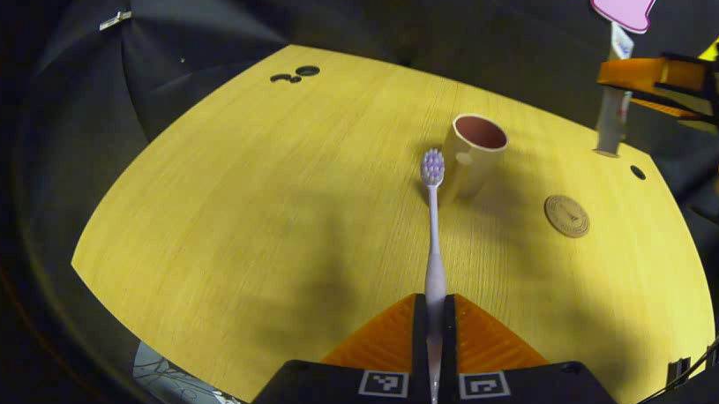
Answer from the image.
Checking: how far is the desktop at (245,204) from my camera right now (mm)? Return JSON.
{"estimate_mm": 331}
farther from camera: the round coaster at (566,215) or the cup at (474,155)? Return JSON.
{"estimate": "round coaster"}
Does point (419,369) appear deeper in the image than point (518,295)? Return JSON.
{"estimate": false}
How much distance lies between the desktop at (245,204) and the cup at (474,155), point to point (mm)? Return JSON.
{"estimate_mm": 281}
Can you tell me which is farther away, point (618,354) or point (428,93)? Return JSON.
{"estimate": "point (428,93)"}
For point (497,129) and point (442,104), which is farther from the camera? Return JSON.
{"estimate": "point (442,104)"}
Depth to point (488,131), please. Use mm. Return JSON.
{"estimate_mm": 331}
